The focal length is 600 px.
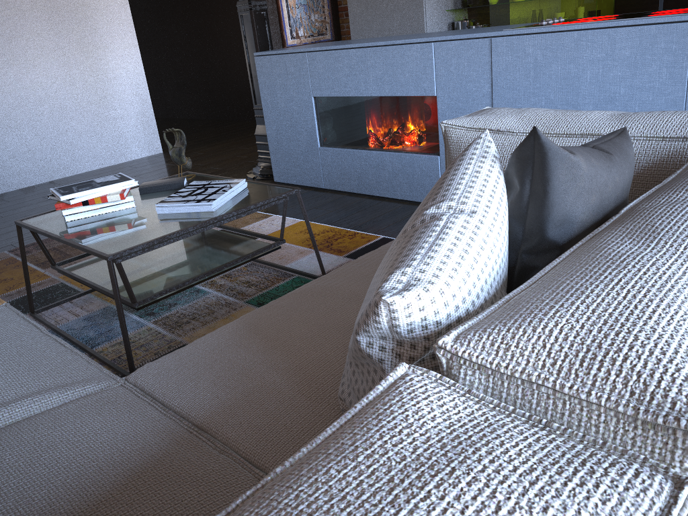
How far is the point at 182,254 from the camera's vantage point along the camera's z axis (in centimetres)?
230

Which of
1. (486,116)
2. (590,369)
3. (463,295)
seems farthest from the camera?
(486,116)

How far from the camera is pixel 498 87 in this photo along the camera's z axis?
266 cm

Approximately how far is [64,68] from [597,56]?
428 cm

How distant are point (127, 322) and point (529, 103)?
1.89m

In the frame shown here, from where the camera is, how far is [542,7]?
500 centimetres

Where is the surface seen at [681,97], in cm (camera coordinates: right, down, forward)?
(123, -60, 218)

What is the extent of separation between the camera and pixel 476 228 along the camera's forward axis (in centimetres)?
77

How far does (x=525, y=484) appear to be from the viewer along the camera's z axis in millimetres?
396

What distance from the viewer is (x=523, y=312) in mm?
606

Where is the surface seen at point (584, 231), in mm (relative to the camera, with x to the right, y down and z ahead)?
(375, -47, 927)

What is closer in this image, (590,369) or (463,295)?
(590,369)

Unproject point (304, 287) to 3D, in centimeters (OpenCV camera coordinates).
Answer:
(-10, 6, 144)

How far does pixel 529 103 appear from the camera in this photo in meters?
2.59

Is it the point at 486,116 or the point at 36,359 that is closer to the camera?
the point at 36,359

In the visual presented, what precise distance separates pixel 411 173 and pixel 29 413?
2.43 m

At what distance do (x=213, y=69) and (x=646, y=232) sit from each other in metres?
7.09

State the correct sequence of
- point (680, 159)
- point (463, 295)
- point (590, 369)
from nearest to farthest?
point (590, 369) < point (463, 295) < point (680, 159)

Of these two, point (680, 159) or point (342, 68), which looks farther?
point (342, 68)

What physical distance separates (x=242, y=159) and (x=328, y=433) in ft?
15.1

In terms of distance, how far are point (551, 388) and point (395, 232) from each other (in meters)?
2.35

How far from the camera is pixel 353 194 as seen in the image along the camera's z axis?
11.7 ft

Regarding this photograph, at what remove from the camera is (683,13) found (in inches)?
84.1
